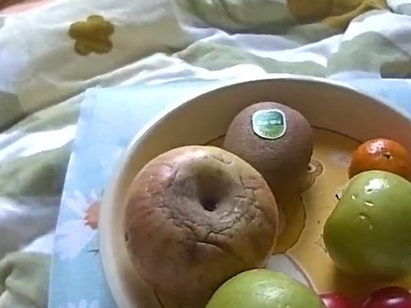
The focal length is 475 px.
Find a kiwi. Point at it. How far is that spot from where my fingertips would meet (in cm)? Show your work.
Where the fingertips would meet: pixel (247, 304), depth ≈ 13.1 cm
Kiwi: pixel (269, 142), depth ≈ 25.0 cm
Forward = object depth - fingertip depth = 25.0 - 13.1 = 11.9 cm
Right of the fingertips ≈ 1.1 cm
Down from the fingertips ≈ -5.5 cm
Total distance = √(forward² + right² + down²) = √(11.9² + 1.1² + (-5.5)²) = 13.2 cm
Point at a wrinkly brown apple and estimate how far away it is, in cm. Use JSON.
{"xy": [202, 231], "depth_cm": 18.9}
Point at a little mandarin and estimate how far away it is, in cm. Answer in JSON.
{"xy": [380, 159], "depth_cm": 25.0}
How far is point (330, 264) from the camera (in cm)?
24.6
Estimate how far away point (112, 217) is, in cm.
22.8
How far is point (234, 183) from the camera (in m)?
0.206
